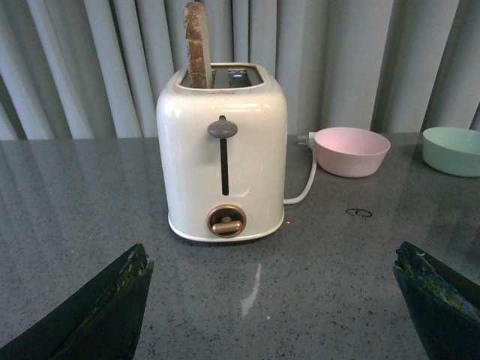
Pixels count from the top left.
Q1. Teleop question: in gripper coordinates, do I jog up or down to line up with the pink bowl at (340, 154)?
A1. Down

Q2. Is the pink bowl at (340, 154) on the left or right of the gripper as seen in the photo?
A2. Right

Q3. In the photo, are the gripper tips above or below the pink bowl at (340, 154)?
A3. Below

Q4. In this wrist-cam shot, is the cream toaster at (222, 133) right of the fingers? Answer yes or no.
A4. No

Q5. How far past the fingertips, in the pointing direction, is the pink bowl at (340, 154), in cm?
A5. 32.1 centimetres

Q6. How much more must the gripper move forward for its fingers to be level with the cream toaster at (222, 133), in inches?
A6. 5.5 inches

